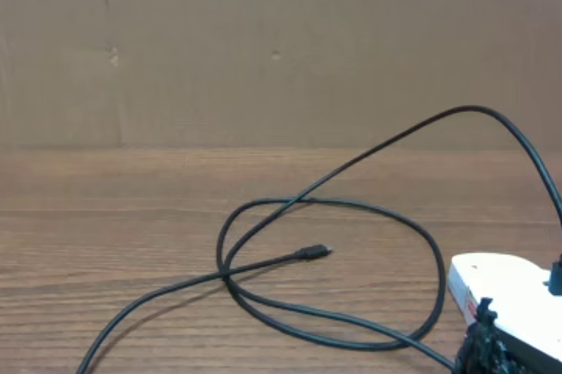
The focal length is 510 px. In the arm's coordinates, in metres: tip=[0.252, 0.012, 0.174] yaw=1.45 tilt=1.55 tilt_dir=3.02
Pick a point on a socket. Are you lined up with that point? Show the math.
Socket: at (532, 311)
Spot straight below the gripper: below the picture
Offset right in the picture ≈ 0.175 m
Offset up in the picture ≈ 0.149 m
Picture right, in the arm's axes = (cos(yaw), sin(yaw)) = (cos(1.45), sin(1.45)) = (0.121, 0.993)
Picture up, in the arm's axes = (-sin(yaw), cos(yaw)) = (-0.993, 0.121)
Move = offset right · picture right + offset up · picture up = 0.175 · (0.121, 0.993) + 0.149 · (-0.993, 0.121) = (-0.127, 0.192) m
Target = tip + move = (0.252, 0.012) + (-0.127, 0.192) = (0.125, 0.204) m
Distance to move = √((-0.127)² + 0.192²) = 0.230 m
Lined up (within 0.02 m)? 0.230 ≥ 0.02, so no
